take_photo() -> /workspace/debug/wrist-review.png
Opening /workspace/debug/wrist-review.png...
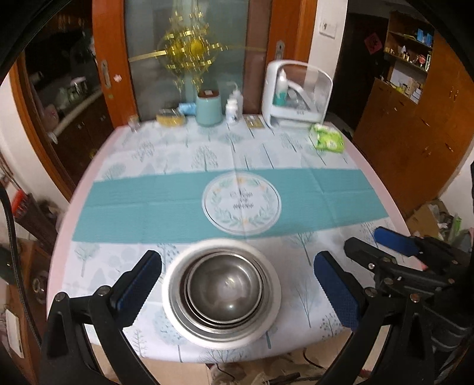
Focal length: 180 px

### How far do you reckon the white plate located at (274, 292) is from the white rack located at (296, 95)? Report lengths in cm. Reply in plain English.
I'd say 65.2 centimeters.

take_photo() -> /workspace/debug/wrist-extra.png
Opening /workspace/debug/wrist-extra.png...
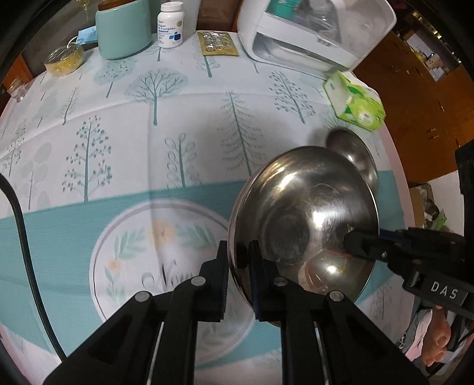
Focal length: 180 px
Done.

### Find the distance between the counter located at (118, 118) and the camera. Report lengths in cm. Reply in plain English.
The camera is 19.3 centimeters from the counter located at (118, 118).

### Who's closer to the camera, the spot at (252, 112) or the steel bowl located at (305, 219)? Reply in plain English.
That's the steel bowl located at (305, 219).

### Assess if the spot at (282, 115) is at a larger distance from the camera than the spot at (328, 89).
no

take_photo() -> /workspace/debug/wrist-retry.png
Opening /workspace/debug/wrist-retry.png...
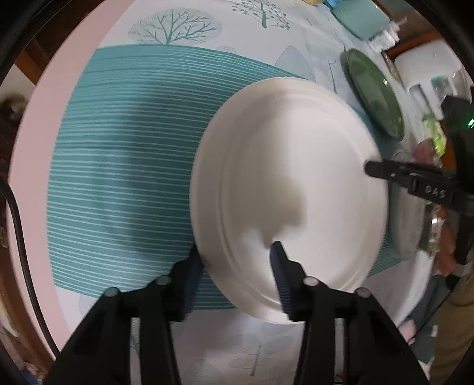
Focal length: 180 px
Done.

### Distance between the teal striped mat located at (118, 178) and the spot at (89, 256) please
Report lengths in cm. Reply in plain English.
Approximately 5.1 centimeters.

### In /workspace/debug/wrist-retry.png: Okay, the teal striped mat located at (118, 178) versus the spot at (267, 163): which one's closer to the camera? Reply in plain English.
The teal striped mat located at (118, 178) is in front.

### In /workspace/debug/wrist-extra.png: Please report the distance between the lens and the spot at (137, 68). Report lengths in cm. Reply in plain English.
Somewhere near 21.6 centimeters.

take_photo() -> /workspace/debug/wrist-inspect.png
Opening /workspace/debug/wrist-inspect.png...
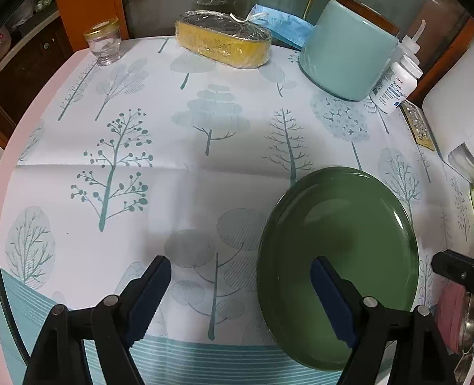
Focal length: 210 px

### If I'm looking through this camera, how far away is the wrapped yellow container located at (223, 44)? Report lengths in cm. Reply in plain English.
Roughly 20.3 centimeters.

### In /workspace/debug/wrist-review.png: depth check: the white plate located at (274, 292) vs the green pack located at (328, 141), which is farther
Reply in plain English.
The green pack is farther.

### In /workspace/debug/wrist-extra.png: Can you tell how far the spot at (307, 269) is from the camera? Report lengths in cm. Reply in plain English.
About 13.9 centimeters.

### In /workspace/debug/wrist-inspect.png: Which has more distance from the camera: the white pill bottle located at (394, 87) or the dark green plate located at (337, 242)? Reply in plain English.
The more distant is the white pill bottle.

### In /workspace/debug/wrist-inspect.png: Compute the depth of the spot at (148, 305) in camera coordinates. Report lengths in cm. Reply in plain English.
Its depth is about 7.9 centimeters.

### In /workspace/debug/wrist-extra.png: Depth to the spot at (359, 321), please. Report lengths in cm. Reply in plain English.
Somewhere near 4.6 centimeters.

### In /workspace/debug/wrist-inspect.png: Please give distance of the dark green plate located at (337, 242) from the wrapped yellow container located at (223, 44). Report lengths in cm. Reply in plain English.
About 25.0 centimeters, straight-line.

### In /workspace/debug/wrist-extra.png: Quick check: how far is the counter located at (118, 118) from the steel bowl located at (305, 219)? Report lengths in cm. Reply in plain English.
Looks like 25.9 centimeters.

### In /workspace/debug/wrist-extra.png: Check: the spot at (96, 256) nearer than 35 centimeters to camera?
yes

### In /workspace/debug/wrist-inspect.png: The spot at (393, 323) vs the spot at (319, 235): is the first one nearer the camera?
yes

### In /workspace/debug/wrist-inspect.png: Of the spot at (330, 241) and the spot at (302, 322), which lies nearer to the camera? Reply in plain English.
That would be the spot at (302, 322).

